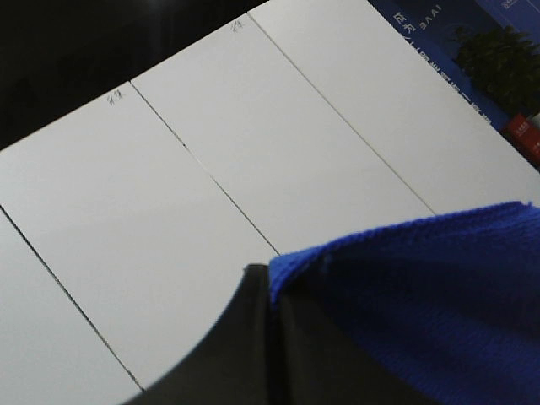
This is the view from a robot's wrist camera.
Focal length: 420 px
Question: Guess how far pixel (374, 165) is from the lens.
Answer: Approximately 1122mm.

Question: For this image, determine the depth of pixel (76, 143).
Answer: Approximately 945mm.

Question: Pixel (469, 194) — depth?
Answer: Approximately 1170mm.

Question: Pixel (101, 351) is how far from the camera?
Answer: Approximately 784mm.

